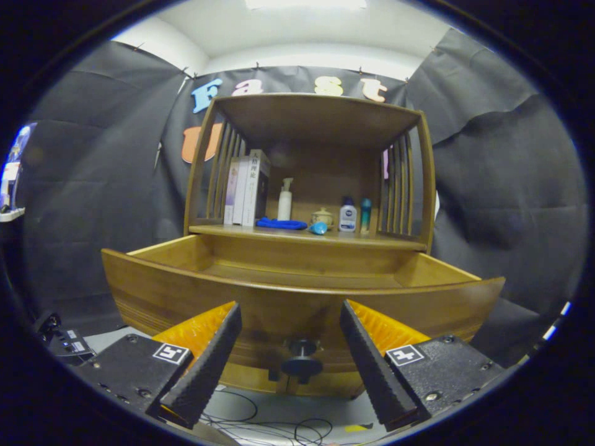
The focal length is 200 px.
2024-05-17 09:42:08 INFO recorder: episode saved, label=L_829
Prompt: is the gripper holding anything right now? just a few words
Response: nothing between the jaws

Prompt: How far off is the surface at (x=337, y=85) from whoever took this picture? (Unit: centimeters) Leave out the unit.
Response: 107.7

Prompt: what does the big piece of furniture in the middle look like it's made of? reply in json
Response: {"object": "furniture in the middle", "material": "wood"}

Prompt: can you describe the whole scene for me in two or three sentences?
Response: a wide fisheye view shows a brown wooden cabinet with an open shelf on top and a drawer pulled out below it. the shelf has some books, a white pump bottle and a few other small items, and dark sheeting covers the walls around it. two black and orange gripper jaws reach in from the bottom of the view.

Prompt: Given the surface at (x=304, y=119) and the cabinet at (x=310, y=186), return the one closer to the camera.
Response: surface at (x=304, y=119)

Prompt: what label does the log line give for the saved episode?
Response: the label in the log line is L_829.

